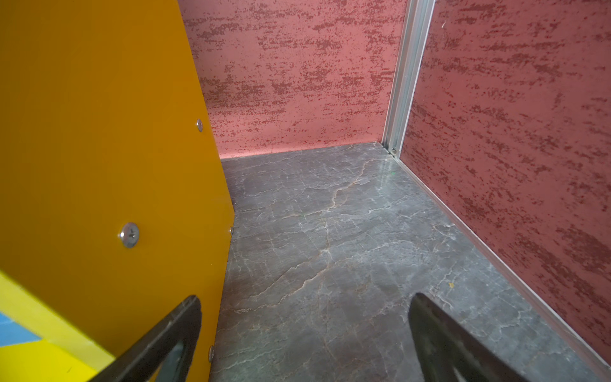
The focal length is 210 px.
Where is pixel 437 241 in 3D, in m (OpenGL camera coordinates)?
(0.164, -0.063, -0.258)

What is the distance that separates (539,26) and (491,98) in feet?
0.24

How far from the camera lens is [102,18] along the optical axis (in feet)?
0.32

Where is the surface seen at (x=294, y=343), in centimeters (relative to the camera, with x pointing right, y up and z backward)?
(-0.6, -12.7, -18.3)

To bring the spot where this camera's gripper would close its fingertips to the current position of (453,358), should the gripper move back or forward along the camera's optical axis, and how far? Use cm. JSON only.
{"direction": "back", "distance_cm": 2.6}

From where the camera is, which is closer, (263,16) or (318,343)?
(318,343)

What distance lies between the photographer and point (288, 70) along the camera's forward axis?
399mm

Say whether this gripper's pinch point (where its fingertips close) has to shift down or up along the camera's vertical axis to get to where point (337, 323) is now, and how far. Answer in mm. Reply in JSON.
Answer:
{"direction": "down", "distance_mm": 67}

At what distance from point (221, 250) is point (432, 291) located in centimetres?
22.0

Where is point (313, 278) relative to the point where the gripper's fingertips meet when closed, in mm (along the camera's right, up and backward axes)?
(14, -42, -134)

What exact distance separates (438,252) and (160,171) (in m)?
0.28

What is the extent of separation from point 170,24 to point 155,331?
0.20 m

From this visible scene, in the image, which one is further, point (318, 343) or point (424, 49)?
point (424, 49)

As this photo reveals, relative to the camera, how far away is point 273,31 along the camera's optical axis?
364mm

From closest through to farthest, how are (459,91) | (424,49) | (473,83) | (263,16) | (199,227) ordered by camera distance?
(199,227), (473,83), (459,91), (263,16), (424,49)

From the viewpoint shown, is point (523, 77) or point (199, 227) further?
point (523, 77)

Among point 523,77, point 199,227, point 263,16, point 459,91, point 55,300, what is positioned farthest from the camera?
point 263,16

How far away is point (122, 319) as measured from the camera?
0.09 meters

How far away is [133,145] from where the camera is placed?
10.8 cm

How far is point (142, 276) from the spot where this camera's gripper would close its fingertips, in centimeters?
7.7

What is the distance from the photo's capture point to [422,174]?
0.43 meters

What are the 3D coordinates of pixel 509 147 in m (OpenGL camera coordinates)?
(0.258, 0.044, -0.264)

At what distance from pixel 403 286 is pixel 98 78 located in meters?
0.27

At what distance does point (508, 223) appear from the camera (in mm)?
276

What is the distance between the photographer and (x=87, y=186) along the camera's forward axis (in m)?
0.08

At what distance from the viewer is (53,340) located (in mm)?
71

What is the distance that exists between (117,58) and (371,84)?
429mm
